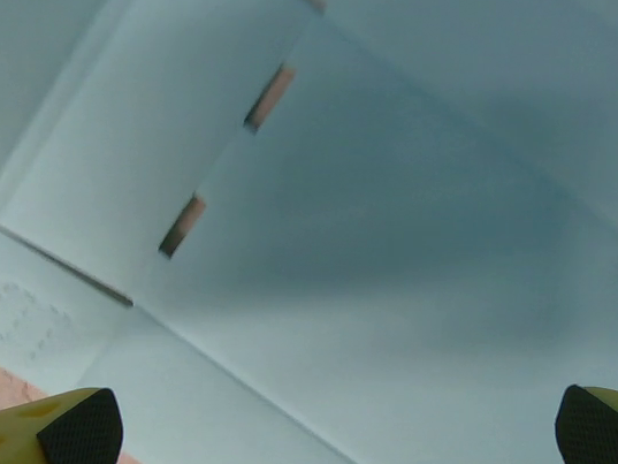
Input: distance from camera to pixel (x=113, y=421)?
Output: Roughly 92 millimeters.
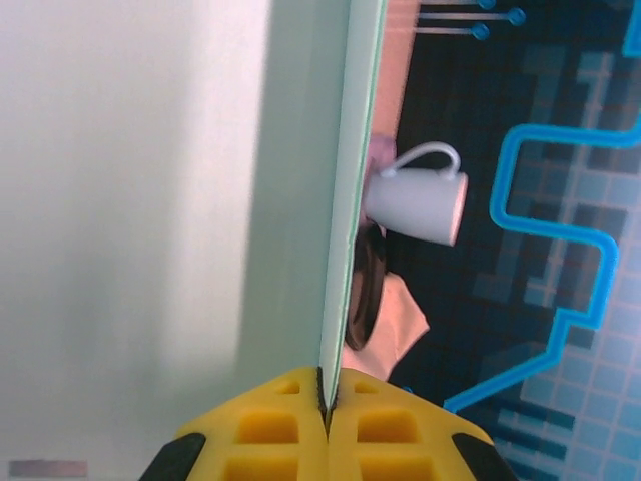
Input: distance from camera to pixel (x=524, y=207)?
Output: Roughly 497 millimeters.
